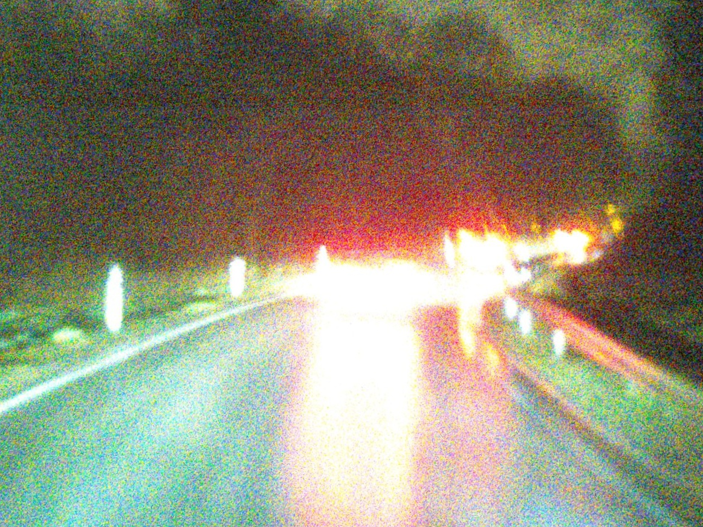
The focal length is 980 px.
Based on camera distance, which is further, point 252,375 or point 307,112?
point 307,112

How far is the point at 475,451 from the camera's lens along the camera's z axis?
779 cm

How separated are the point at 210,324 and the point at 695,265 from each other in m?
11.1

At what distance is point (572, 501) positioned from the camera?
21.1 feet

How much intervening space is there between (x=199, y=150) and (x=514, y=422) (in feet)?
96.8

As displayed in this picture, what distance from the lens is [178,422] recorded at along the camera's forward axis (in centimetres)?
876

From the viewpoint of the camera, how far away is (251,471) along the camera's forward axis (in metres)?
6.92

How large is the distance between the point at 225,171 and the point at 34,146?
914 centimetres

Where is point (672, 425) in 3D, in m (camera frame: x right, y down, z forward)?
(2.85, 1.37, 8.88)

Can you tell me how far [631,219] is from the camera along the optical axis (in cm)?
2781

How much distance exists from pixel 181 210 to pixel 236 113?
6942 mm

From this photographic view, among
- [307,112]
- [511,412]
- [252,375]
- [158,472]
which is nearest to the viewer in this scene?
[158,472]

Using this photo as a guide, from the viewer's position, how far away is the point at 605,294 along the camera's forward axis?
29.6 meters

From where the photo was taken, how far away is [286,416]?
906 centimetres

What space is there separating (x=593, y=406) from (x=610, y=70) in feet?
93.5

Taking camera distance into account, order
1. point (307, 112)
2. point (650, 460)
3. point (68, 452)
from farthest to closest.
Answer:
1. point (307, 112)
2. point (650, 460)
3. point (68, 452)

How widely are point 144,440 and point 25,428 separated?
1148 mm

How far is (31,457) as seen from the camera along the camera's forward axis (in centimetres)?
720

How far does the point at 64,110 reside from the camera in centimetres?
4055

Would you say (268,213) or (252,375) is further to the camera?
(268,213)

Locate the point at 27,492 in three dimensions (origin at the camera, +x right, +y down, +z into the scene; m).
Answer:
(-2.08, 1.40, 6.17)

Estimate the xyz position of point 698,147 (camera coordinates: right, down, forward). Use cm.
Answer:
(658, -211, 1898)

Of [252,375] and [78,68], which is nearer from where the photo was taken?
[252,375]
